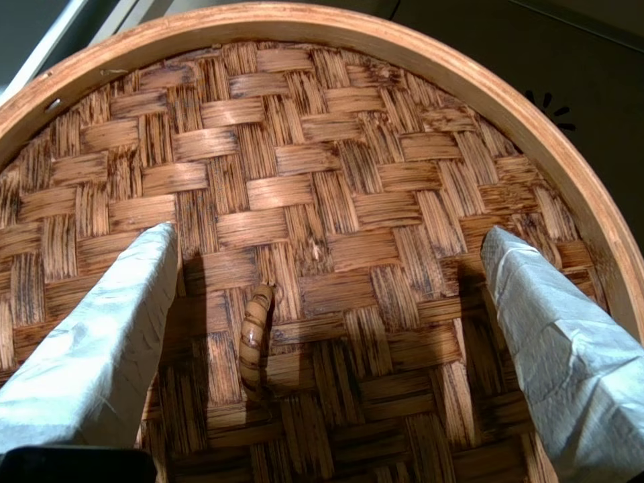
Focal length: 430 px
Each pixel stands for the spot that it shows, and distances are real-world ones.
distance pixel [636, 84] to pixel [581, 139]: 96mm.
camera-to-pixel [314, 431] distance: 140mm.
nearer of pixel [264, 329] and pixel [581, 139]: Pixel [264, 329].
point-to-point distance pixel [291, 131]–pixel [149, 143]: 57mm.
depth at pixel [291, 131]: 173mm.
